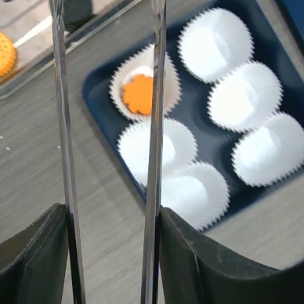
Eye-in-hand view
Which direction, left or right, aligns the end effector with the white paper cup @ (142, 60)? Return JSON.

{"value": "right"}

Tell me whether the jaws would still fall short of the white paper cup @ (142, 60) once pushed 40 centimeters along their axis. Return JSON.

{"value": false}

